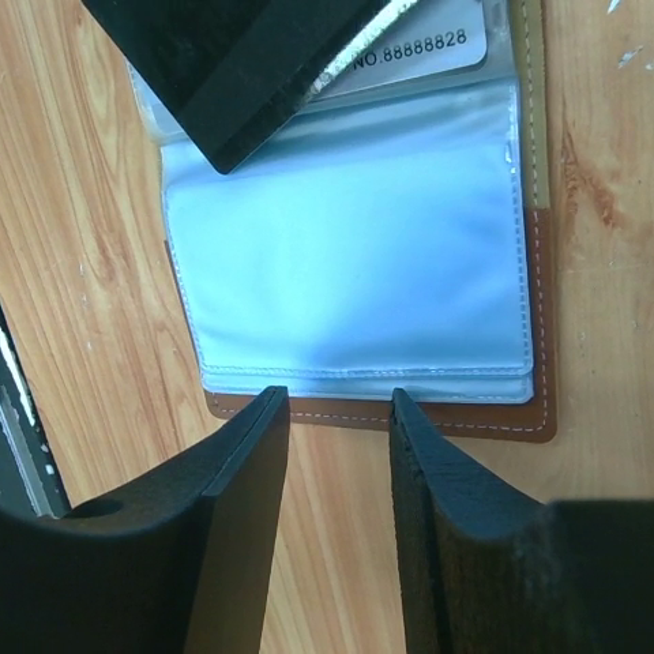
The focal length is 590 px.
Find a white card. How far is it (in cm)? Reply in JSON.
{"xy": [432, 44], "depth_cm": 11.8}
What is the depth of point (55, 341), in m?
0.210
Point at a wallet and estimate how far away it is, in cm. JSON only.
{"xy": [360, 251], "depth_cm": 14.0}
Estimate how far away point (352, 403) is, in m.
0.158
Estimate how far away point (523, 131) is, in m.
0.123
